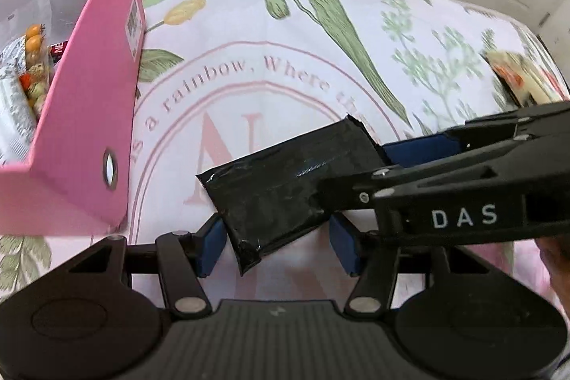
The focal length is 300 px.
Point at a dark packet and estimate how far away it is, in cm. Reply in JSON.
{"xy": [264, 193], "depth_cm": 16.5}
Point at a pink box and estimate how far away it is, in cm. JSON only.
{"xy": [71, 184], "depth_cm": 10.7}
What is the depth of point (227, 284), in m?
0.167
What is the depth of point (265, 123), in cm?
22.2
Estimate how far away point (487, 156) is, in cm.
8.8
